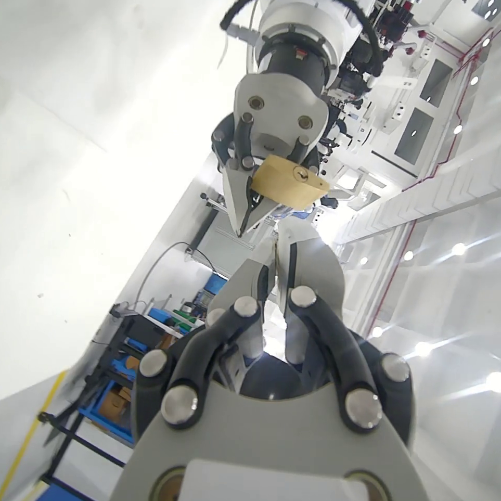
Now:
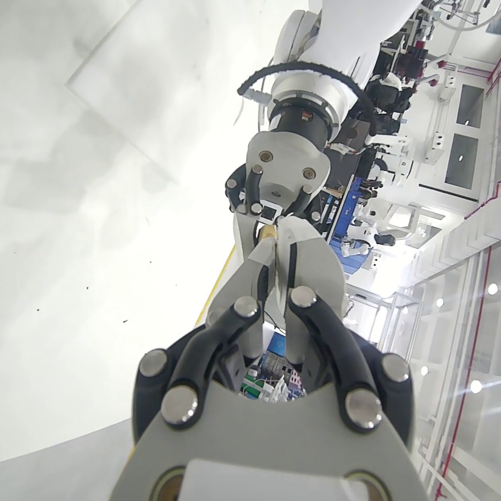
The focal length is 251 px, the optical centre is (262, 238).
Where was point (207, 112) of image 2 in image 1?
[150, 65]
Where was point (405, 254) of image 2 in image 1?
[344, 214]
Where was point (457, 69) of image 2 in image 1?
[434, 41]
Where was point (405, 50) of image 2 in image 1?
[391, 7]
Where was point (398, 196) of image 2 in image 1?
[351, 160]
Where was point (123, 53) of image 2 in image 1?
out of view
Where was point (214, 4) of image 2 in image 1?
out of view
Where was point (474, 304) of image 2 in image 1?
[390, 266]
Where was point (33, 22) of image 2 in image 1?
out of view
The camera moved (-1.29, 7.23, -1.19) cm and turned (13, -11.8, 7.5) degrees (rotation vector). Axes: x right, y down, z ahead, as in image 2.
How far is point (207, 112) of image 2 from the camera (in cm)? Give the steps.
In image 1: (150, 65)
Lens distortion: too large to triangulate
Estimated depth ≈ 40.0 cm
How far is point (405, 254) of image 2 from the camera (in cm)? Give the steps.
In image 1: (344, 214)
Lens distortion: small
Without the rotation = (344, 214) rotated by (-13, 11.8, -7.5) degrees = (406, 257)
Shift in y = 257 - 254 = 3 px, too small to triangulate
Estimated depth ≈ 610.9 cm
